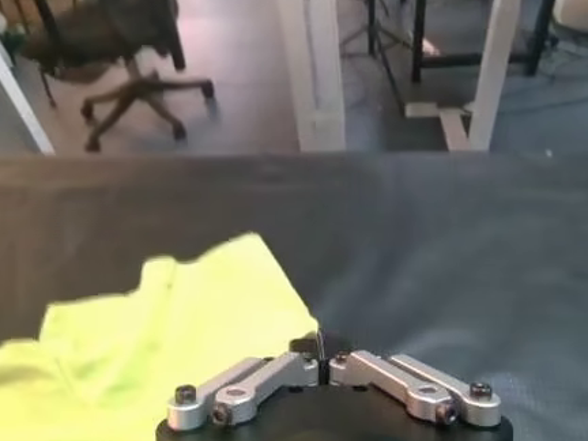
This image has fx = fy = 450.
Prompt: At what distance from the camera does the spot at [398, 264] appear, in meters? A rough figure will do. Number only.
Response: 0.28

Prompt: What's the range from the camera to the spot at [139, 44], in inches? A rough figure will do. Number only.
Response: 66

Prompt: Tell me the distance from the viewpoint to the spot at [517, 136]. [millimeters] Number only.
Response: 1663

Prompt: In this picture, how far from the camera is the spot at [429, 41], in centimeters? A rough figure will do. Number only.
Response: 228

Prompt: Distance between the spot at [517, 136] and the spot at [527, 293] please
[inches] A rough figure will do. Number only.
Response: 63

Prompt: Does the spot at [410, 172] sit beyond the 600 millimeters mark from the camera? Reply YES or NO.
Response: NO

